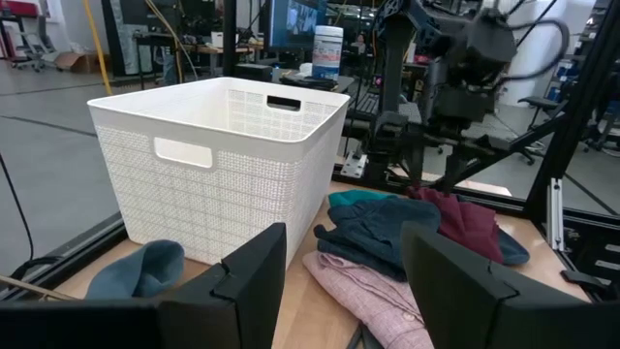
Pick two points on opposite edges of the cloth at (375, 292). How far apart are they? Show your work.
Physical size ≈ 6.5 cm
Opposite edges: (354, 315), (389, 279)
Size in the image = √((389 − 354)² + (315 − 279)²) = 50 px
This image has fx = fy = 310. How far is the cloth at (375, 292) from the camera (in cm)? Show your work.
Distance from the camera = focal length × physical size / size in the image = 310 × 6.5 / 50 = 40.3 cm
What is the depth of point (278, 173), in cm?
35.7
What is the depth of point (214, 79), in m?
0.665
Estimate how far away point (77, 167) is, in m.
2.633
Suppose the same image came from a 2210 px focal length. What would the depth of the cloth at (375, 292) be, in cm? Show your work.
Distance from the camera = focal length × physical size / size in the image = 2210 × 6.5 / 50 = 287.3 cm
